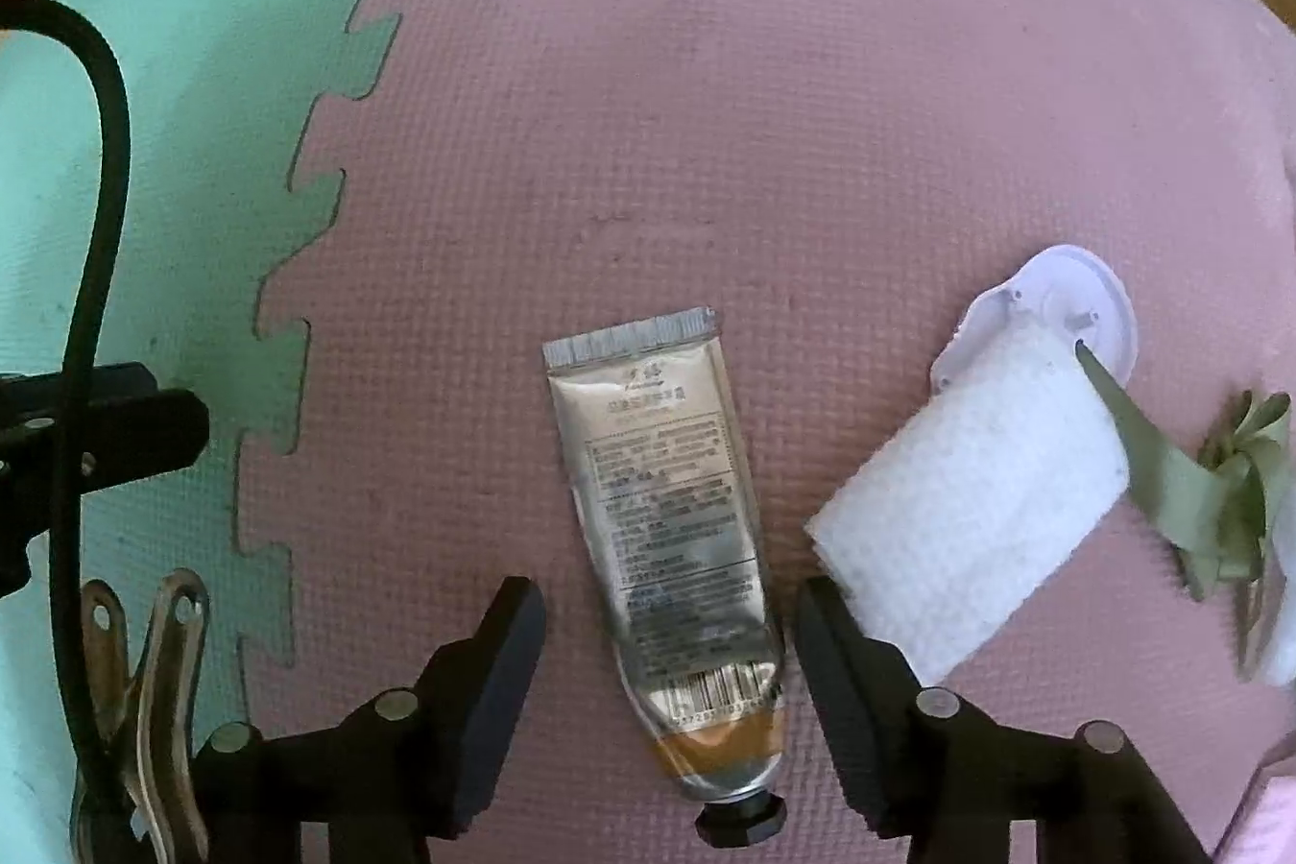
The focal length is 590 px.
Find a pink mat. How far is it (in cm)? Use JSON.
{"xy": [766, 81], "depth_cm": 11.8}
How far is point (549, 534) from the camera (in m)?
0.113
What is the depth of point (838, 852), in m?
0.107
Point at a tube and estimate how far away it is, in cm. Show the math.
Location: (670, 533)
Endpoints: (605, 601), (764, 568)
Size in the image = √((764 − 605)² + (601 − 568)²) = 162 px
Real size ≈ 3.1 cm
Depth = focal length × real size / size in the image = 590 × 3.1 / 162 = 11.3 cm
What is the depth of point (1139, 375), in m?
0.113
